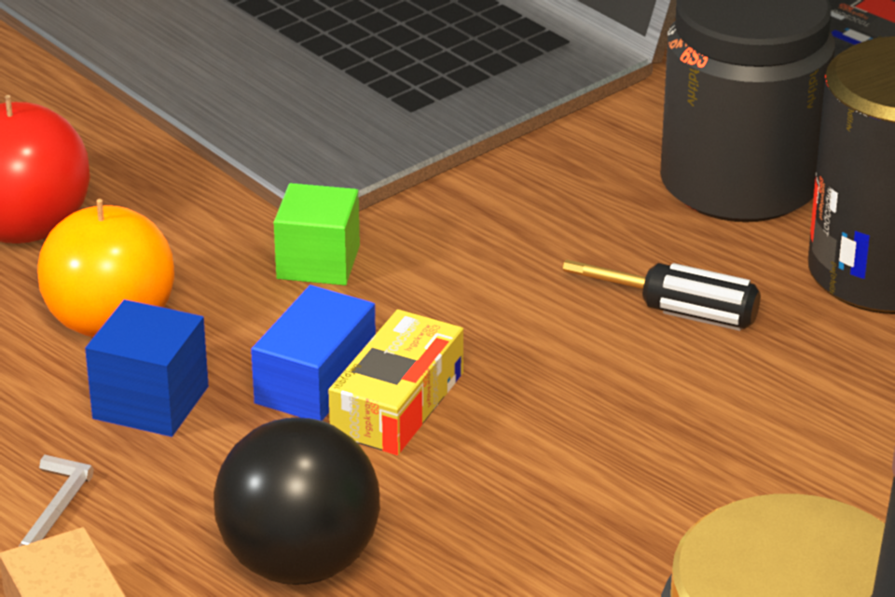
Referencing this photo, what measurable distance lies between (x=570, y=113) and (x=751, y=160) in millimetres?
139

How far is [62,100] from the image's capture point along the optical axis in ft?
4.40

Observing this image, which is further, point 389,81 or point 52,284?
point 389,81

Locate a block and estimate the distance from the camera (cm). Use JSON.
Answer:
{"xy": [309, 351], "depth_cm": 110.7}

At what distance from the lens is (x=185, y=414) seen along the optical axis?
1117mm

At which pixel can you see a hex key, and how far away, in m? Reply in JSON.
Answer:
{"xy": [62, 496], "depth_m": 1.066}

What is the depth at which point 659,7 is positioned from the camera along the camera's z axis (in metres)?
1.34

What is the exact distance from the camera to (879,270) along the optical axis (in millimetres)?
1165

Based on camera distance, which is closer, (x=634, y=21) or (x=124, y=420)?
(x=124, y=420)

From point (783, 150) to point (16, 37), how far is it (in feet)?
1.44

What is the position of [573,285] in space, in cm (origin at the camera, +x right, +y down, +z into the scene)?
(6.0, -0.6, 120.2)

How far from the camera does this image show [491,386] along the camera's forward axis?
1138 millimetres

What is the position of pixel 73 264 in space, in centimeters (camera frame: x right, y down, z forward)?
(-16.6, -1.5, 113.3)

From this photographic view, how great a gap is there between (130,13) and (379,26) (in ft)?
0.45

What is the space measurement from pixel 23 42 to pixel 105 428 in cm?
35.0

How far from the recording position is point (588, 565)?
1.04 m

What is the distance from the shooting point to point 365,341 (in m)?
1.14

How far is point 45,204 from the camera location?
1199 mm

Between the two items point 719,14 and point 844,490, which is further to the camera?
point 719,14
